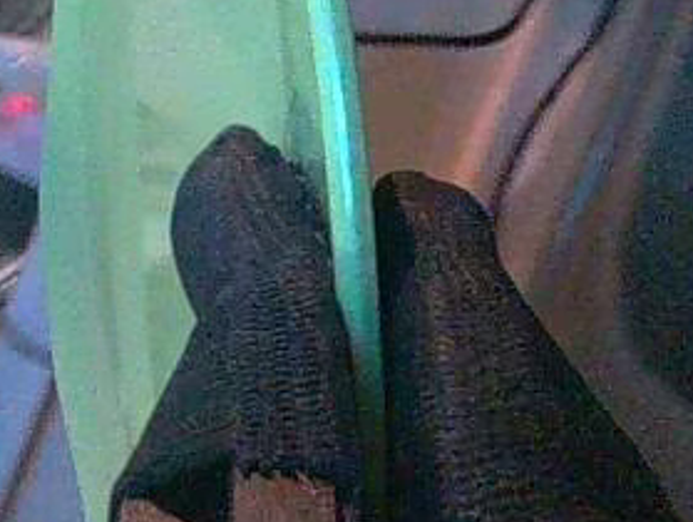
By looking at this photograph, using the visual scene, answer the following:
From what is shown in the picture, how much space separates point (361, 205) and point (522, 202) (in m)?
0.47

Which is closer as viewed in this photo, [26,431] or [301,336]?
[301,336]

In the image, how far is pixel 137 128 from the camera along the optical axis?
19.2 cm

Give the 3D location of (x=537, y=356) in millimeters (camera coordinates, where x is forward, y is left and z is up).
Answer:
(71, -13, -7)

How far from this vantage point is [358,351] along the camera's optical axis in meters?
0.08

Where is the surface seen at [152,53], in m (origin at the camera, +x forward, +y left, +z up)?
(0.180, 0.036, 0.038)

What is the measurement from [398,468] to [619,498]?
15 millimetres

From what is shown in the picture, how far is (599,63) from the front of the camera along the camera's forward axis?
0.51 m

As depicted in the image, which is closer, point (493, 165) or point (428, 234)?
point (428, 234)

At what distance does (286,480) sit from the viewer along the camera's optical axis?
0.06m

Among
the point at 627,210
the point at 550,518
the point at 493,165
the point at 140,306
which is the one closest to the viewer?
the point at 550,518

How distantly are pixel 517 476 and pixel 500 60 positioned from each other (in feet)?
1.62

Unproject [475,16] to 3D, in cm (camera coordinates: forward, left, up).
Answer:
(53.2, -6.9, 12.9)

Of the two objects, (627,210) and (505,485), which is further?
(627,210)

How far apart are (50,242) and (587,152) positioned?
317mm

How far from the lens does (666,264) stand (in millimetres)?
439

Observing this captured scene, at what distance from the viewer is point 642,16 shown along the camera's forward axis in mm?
485

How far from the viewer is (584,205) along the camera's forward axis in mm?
475

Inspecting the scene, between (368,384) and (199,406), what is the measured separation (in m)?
0.01

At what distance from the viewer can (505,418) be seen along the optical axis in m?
0.07

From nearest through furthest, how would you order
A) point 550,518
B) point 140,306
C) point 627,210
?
point 550,518, point 140,306, point 627,210

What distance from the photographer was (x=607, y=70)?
502 millimetres

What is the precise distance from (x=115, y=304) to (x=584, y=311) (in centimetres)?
27.4
